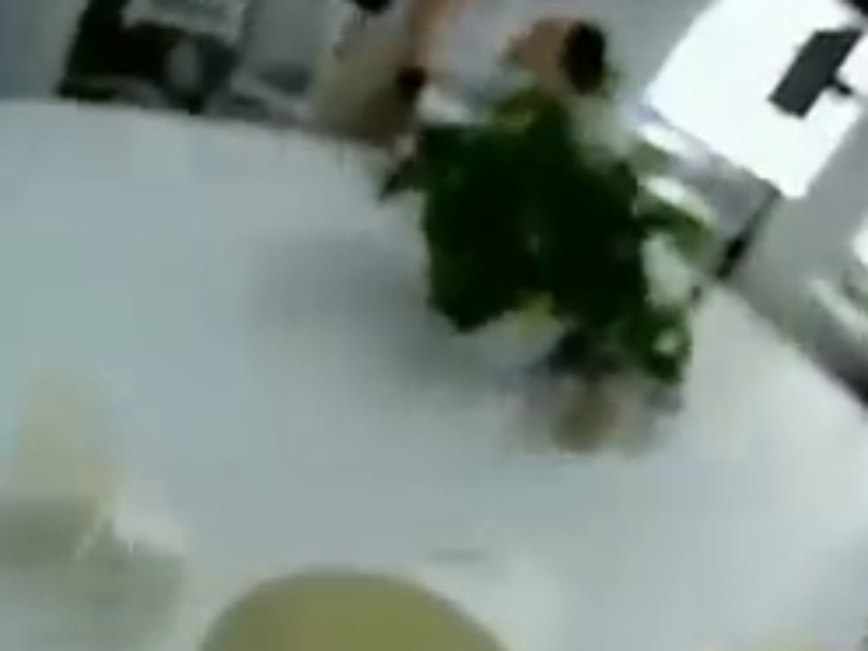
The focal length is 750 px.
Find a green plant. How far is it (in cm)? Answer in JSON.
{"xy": [544, 218], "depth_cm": 71.5}
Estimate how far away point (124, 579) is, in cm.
35.6
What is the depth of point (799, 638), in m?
0.802
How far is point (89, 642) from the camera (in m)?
0.365
